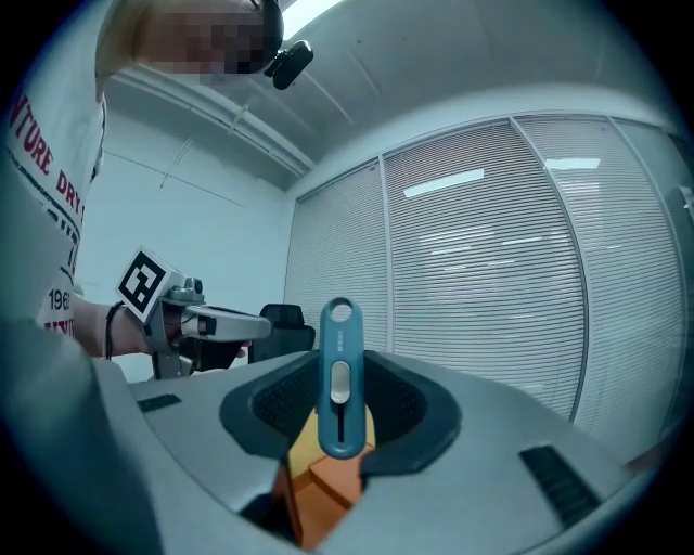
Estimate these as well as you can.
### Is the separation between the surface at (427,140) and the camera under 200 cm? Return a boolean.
true

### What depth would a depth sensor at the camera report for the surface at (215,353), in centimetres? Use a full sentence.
The camera sees the surface at (215,353) at a depth of 17 cm.

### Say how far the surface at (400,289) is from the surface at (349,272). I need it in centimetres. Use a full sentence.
Taking depth into account, the surface at (400,289) and the surface at (349,272) are 41 cm apart.

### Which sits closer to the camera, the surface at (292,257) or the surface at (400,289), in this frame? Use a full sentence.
Weighing the surface at (292,257) against the surface at (400,289) for camera distance, the nearer is the surface at (400,289).

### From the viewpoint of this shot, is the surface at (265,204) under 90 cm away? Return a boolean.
false

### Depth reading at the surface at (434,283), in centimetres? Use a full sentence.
The distance from the camera to the surface at (434,283) is 84 cm.

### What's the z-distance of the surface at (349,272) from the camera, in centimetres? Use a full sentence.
In camera coordinates, the surface at (349,272) has a depth of 121 cm.

